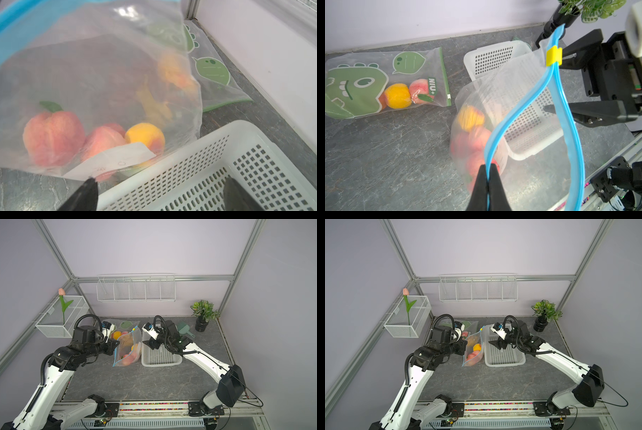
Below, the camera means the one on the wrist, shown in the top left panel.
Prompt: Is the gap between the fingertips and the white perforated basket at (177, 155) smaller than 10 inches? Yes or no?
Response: Yes.

